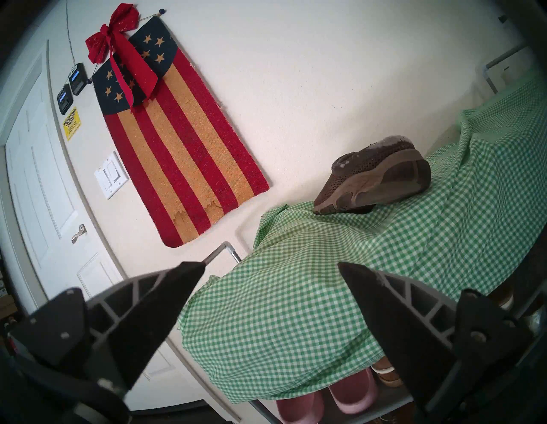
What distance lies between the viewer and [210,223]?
570mm

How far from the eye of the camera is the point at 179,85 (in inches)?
21.71

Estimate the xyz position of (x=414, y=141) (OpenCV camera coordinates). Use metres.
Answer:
(0.361, -0.176, 0.485)

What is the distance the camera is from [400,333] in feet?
0.213

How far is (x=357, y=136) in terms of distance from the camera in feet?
1.660

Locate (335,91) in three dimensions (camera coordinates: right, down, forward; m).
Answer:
(0.163, -0.304, 0.503)

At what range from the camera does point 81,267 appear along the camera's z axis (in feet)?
2.359

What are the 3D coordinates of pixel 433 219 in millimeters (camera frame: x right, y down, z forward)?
(148, 8, 175)

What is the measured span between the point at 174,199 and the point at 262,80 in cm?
41.1

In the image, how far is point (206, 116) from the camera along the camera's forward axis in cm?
54.9

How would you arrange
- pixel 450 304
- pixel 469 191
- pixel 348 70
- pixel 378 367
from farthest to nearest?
pixel 348 70
pixel 378 367
pixel 469 191
pixel 450 304

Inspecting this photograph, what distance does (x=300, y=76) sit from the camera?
51.2 cm

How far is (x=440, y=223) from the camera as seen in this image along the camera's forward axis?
173mm

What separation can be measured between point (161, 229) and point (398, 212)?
0.580 meters

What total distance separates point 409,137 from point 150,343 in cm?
61.9

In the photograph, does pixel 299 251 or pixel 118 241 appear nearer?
pixel 299 251

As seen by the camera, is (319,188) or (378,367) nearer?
(378,367)

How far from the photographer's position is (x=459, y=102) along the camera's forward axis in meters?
0.454

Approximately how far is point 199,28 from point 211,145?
0.374 meters

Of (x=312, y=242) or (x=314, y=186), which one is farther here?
(x=314, y=186)

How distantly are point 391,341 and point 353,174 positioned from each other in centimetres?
18.8

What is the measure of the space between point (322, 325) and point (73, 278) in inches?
42.93

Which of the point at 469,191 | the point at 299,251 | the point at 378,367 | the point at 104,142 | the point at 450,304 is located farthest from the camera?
the point at 104,142
